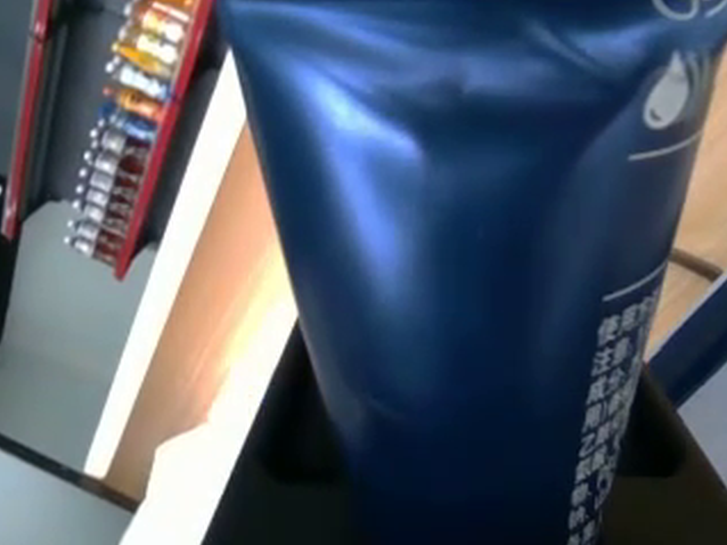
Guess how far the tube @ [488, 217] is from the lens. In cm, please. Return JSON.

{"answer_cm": 5.0}

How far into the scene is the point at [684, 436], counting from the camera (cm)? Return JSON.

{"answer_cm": 8.5}

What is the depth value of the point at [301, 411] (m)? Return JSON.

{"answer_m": 0.090}

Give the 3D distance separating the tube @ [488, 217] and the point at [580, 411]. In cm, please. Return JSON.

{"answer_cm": 2.0}

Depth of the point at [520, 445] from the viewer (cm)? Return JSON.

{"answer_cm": 6.1}

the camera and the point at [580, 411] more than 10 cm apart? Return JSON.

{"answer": false}

